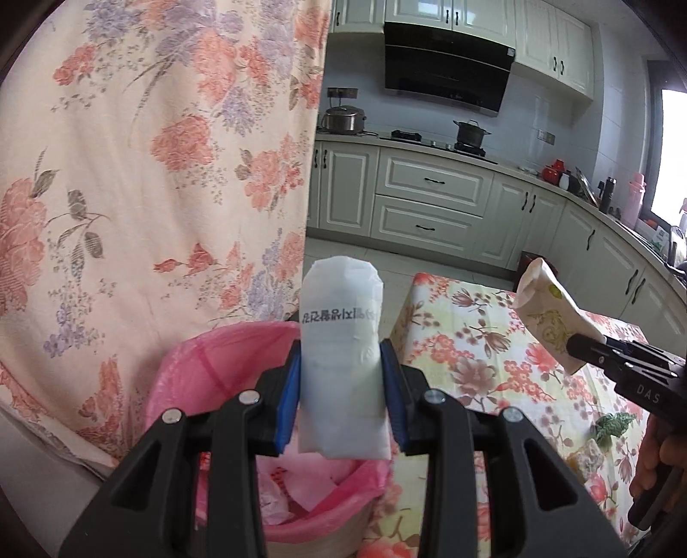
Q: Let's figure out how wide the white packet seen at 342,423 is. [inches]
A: 1.3 in
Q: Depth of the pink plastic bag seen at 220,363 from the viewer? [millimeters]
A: 296 mm
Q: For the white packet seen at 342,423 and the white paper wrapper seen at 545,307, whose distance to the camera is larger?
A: The white paper wrapper
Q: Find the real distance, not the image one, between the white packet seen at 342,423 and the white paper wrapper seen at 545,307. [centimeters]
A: 18.0 cm
